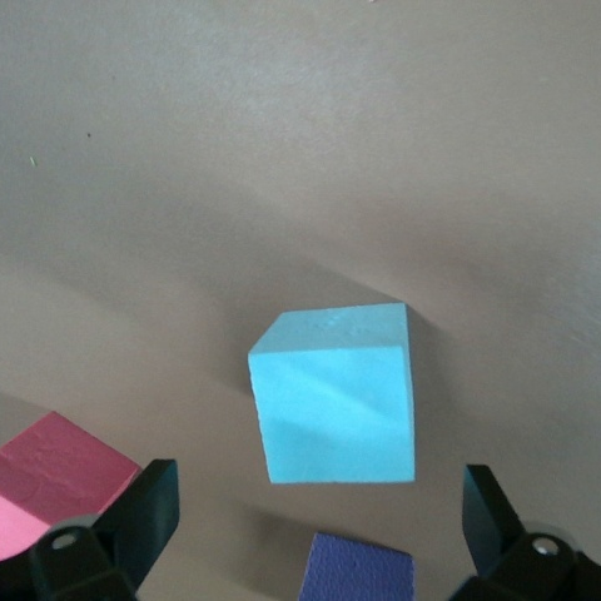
After a left-right flip of the image, is the light blue block located at (329, 368) to the right or left of the pinkish-red block located at (54, 475)?

left

Would the pinkish-red block located at (54, 475) have to shift right in the image to move horizontally toward the purple block located at (346, 570)?

yes

